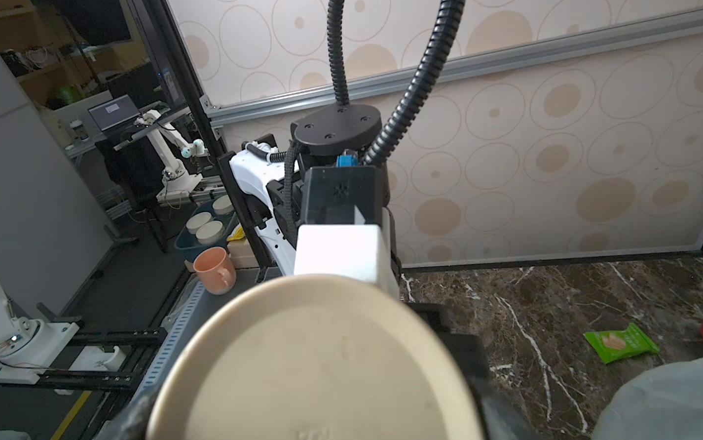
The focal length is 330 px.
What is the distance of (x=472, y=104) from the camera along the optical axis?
659 mm

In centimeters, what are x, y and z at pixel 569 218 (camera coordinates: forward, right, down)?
(79.2, 47.7, -0.6)

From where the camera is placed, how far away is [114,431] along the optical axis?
6.5cm

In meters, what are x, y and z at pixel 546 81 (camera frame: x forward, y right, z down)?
(0.631, 0.345, -0.233)

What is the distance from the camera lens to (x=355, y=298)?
0.276ft

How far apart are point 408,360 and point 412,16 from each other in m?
0.619

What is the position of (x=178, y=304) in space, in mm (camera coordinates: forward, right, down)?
(864, -477, 216)

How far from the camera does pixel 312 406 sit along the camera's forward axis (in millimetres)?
75

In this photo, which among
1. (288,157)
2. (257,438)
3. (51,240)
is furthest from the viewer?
(51,240)

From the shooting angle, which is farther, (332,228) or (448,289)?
(448,289)

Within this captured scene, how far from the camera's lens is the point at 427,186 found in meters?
0.768

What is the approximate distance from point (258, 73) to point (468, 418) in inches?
26.84

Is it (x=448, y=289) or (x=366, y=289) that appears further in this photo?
(x=448, y=289)

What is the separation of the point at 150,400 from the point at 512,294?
0.770 m

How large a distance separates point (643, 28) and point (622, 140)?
19.5 cm

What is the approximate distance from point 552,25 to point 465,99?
16.0 centimetres

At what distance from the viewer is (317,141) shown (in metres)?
0.201

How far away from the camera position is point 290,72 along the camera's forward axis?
2.088ft

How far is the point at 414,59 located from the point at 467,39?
3.62 inches

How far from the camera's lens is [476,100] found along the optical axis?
65.6 cm

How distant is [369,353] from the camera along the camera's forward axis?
80mm

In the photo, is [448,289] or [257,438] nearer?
[257,438]

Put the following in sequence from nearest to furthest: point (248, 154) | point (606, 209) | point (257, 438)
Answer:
point (257, 438), point (248, 154), point (606, 209)
